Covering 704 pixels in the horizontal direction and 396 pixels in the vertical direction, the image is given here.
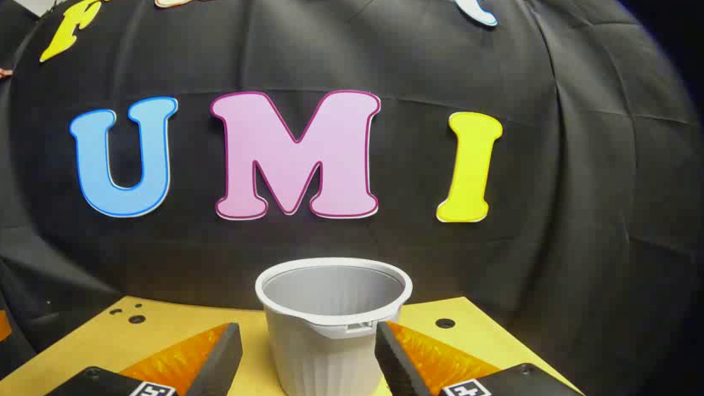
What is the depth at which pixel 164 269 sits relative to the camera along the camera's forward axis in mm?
545

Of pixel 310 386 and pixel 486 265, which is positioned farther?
pixel 486 265

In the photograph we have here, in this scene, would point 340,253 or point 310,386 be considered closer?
point 310,386

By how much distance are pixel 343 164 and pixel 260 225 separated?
9.21 inches

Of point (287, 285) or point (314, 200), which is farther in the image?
point (314, 200)

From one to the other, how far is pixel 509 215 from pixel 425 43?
55.0 centimetres

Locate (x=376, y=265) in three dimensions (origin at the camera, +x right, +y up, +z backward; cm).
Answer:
(4.2, -12.2, -42.5)

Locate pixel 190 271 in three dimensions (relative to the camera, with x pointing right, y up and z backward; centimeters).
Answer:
(-39.1, -20.6, -55.9)

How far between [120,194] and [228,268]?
1.137 ft

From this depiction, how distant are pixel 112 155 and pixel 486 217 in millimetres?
957

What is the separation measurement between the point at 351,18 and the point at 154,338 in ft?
3.188

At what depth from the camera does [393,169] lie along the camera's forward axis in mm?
589

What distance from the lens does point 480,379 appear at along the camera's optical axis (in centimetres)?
7.0

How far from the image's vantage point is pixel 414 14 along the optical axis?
0.540 m

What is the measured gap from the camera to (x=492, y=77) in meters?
0.609

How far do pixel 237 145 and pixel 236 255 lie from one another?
282 mm

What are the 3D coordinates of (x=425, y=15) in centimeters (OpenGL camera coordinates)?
(22.4, 54.2, -54.6)

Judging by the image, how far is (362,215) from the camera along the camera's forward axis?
59.2 centimetres

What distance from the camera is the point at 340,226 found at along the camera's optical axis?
1.943 feet

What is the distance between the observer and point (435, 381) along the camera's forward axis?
78mm

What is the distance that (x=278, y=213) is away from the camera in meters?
0.564
